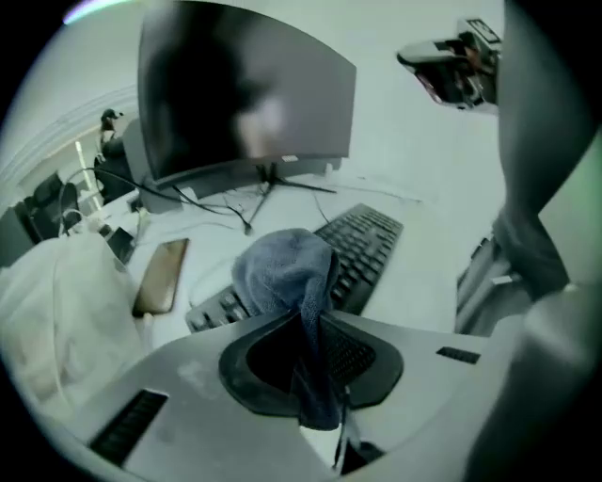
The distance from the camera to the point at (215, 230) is 262 millimetres.
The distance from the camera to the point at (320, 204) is 379 millimetres.
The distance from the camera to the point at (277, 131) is 278 millimetres.
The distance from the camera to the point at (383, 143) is 644 millimetres.
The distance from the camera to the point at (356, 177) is 694 millimetres.
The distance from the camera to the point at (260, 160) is 287 millimetres.
